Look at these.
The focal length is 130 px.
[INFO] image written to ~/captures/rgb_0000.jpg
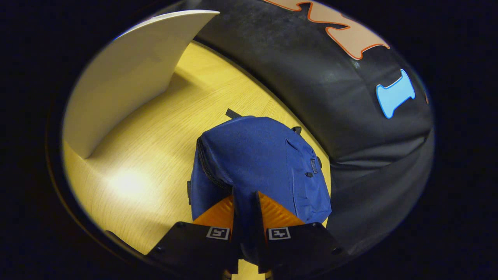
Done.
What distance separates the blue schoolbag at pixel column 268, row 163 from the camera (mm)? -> ~195 millimetres.
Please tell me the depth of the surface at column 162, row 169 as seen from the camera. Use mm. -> ~129 millimetres.
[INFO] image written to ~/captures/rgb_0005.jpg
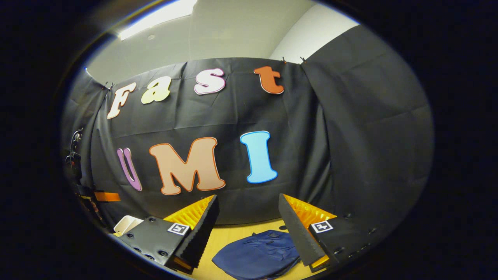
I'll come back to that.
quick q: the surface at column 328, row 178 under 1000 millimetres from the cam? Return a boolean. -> True
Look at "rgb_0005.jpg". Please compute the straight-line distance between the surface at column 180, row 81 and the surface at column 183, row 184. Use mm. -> ~736 millimetres.
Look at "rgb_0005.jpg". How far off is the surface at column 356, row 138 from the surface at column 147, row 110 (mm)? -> ~1186 millimetres.
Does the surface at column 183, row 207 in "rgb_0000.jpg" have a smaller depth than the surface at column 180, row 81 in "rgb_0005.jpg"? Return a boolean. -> True
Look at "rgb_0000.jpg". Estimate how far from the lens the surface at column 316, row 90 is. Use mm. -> ~344 millimetres.
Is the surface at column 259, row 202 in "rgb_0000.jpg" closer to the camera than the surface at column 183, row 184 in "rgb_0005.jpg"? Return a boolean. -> True
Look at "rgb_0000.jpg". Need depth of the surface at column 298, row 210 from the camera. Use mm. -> ~191 millimetres.
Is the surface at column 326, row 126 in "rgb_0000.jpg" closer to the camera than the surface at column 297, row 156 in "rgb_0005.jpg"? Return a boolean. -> True
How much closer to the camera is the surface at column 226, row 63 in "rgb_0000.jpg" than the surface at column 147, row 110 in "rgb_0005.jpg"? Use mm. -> 185 millimetres.
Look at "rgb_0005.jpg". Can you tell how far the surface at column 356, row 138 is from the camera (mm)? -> ~456 millimetres.
